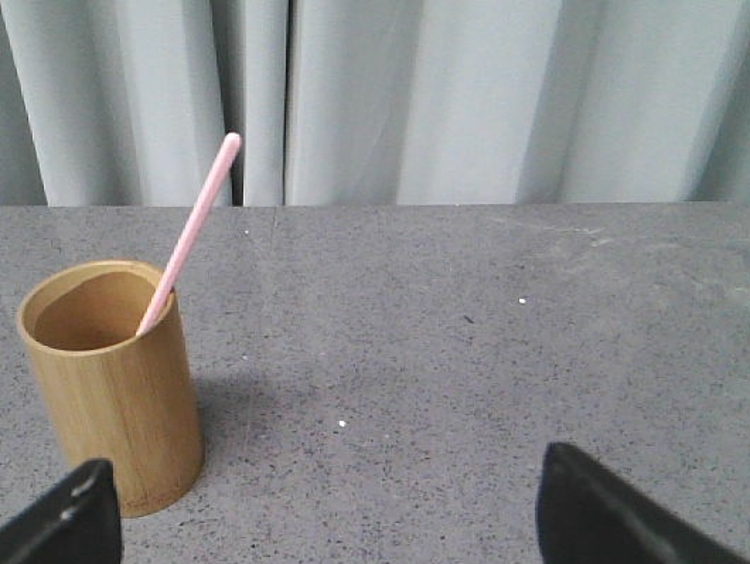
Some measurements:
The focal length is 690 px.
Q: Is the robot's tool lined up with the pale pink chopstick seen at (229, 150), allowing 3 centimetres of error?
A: Nope.
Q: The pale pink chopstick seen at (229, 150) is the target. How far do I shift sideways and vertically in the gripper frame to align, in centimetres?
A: To center the pale pink chopstick seen at (229, 150) on the tool axis, the gripper moves 5.0 centimetres left and 2.6 centimetres up.
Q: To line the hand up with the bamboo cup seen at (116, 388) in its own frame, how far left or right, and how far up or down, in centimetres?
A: The sideways and vertical offset from the gripper's axis to the bamboo cup seen at (116, 388) is 10.8 centimetres left and 8.7 centimetres down.
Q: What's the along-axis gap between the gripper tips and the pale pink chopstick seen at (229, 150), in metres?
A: The gripper's remaining advance to be level with the pale pink chopstick seen at (229, 150) is 0.241 metres.
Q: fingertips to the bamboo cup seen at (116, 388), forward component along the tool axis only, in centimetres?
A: For the fingertips to be even with the bamboo cup seen at (116, 388), the arm must advance 21.4 centimetres.
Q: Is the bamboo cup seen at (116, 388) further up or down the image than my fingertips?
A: The bamboo cup seen at (116, 388) is further up in the image.
